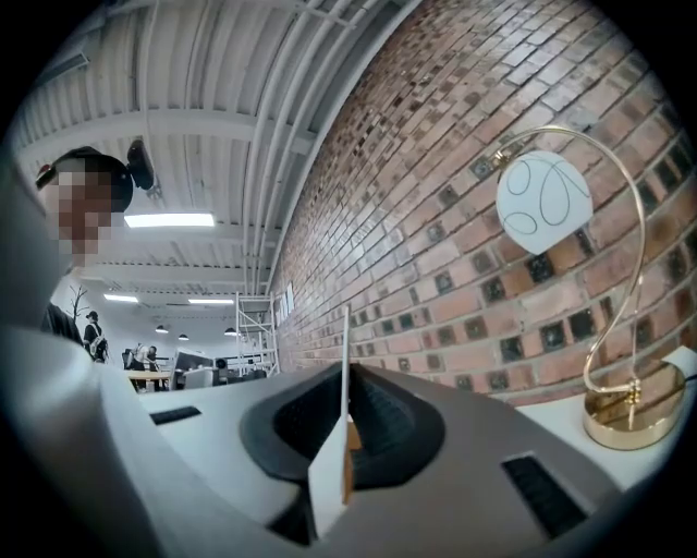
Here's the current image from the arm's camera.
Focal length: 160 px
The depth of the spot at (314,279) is 106 centimetres.
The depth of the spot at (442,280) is 36 centimetres.
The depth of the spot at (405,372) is 43 centimetres.
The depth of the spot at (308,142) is 130 centimetres.
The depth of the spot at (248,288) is 356 centimetres.
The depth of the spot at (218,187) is 164 centimetres.
